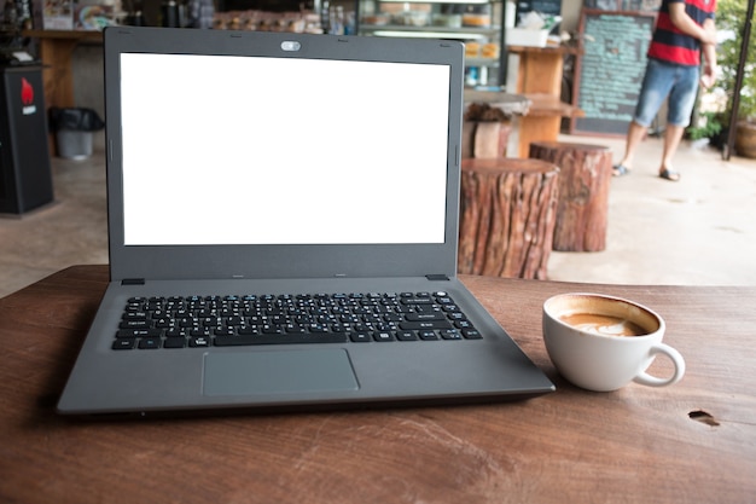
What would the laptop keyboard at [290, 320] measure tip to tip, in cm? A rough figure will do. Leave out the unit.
29
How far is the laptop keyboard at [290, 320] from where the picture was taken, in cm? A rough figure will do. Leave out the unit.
97
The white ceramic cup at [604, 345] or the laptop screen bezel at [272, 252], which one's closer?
white ceramic cup
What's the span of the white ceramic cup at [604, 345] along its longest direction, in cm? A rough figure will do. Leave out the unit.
11
